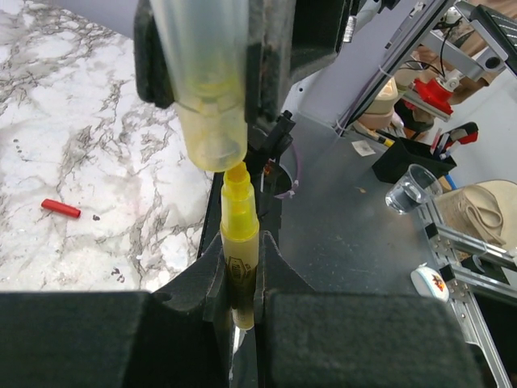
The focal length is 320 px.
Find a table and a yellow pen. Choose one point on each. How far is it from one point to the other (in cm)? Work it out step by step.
Table: pixel (80, 122), depth: about 48.6 cm
Yellow pen: pixel (239, 222), depth: about 8.4 cm
Difference across the image: about 30.1 cm
Depth difference = 48.6 - 8.4 = 40.2 cm
Straight-line distance = sqrt(difference across the image^2 + depth difference^2) = sqrt(30.1^2 + 40.2^2) = 50.2 cm
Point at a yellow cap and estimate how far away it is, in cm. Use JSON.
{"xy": [206, 97], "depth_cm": 4.9}
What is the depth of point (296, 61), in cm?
9.1
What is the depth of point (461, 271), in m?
0.661
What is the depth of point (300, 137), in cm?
73.7
